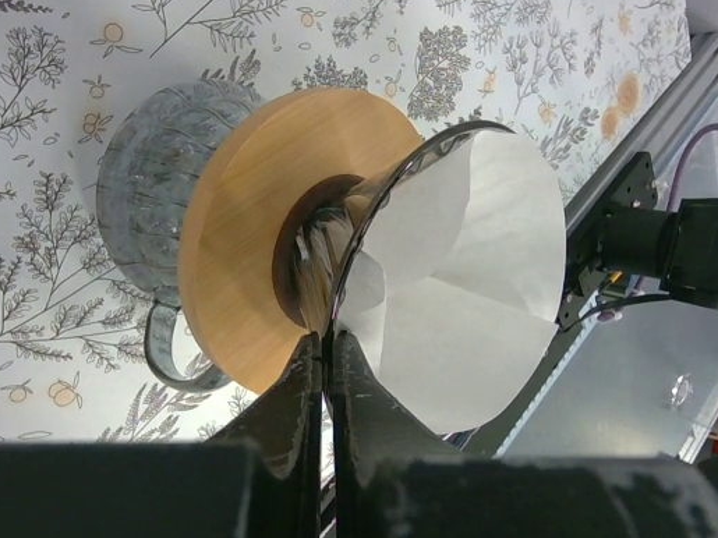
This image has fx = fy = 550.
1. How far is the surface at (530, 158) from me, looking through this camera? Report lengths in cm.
That's 17.0 centimeters.
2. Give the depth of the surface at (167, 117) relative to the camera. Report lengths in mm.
It's roughly 264 millimeters from the lens.
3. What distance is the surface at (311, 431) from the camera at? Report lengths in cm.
The surface at (311, 431) sits about 8.3 centimeters away.
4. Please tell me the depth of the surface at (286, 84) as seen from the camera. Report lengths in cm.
Maybe 30.3 centimeters.
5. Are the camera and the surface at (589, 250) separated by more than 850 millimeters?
No
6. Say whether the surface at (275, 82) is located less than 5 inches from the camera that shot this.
No
